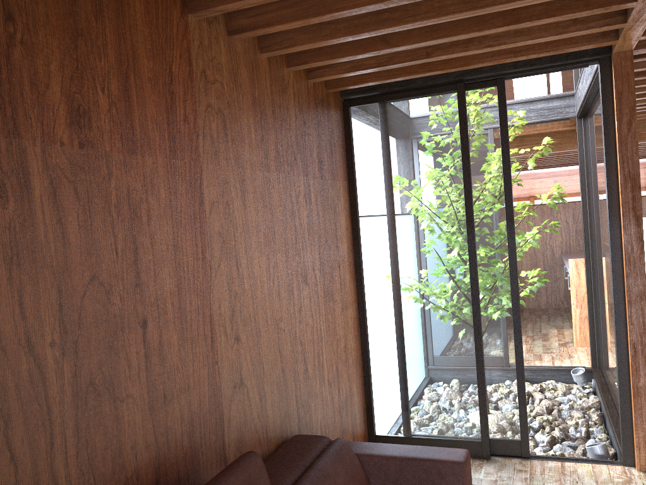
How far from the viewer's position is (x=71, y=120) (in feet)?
4.84

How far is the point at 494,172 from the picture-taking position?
11.0 ft

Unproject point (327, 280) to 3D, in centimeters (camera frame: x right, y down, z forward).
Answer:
(-3, 20, 315)

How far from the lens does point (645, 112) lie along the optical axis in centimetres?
525

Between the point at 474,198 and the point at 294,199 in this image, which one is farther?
the point at 474,198

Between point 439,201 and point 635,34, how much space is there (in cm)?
132

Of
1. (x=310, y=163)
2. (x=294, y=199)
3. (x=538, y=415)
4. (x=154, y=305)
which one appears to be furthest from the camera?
(x=538, y=415)

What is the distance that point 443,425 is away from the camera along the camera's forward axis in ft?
11.5

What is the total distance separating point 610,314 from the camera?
13.1 feet

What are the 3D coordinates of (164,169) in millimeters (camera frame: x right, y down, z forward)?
(-548, -249, 1833)

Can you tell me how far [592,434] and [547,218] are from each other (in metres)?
4.78

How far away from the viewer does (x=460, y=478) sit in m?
2.32

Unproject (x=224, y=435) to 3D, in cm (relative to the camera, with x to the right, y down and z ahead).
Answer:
(-40, 70, 207)

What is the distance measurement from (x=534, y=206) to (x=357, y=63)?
607cm

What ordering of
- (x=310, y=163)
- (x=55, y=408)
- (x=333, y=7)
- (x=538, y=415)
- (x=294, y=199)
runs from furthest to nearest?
(x=538, y=415) → (x=310, y=163) → (x=294, y=199) → (x=333, y=7) → (x=55, y=408)

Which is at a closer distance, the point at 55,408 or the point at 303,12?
the point at 55,408

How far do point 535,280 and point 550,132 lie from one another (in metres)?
2.99

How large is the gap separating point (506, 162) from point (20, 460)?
9.33 ft

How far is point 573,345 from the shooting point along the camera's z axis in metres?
6.01

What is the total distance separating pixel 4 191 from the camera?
1276mm

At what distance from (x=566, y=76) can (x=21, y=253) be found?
4.91 metres

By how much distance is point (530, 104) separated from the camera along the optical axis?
5125mm

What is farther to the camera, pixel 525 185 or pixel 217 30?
pixel 525 185
